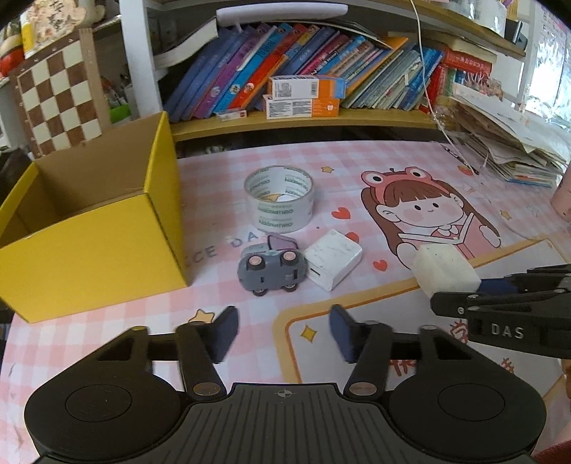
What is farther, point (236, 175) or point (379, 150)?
point (379, 150)

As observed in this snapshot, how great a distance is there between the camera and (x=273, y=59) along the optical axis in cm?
42.7

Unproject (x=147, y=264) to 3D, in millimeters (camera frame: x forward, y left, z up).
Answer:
(216, 124, -16)

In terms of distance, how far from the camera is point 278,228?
306mm

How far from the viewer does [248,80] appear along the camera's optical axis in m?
0.449

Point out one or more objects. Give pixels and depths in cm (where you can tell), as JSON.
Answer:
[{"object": "low wooden shelf", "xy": [303, 120], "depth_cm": 47.2}, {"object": "white charger block", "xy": [333, 263], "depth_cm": 24.6}, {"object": "grey toy car", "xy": [272, 270], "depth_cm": 23.4}, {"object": "chessboard", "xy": [59, 89]}, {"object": "yellow cardboard box", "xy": [89, 257], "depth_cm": 18.5}, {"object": "cube", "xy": [444, 270], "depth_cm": 18.5}]

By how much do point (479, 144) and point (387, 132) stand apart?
0.887 ft

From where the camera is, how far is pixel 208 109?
18.58 inches

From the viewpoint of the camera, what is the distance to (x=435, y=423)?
0.042m

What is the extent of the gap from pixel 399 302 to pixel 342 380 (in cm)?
10.0

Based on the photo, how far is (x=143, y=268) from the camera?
0.716ft

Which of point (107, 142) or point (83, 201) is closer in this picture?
point (107, 142)

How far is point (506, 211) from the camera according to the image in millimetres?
353

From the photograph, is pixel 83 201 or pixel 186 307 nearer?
pixel 186 307

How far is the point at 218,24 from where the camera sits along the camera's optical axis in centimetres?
33.2

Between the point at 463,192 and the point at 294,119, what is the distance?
13.39 inches

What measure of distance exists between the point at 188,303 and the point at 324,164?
0.307 m

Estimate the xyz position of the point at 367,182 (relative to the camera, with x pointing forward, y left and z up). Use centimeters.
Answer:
(39.0, -12.5, 10.0)
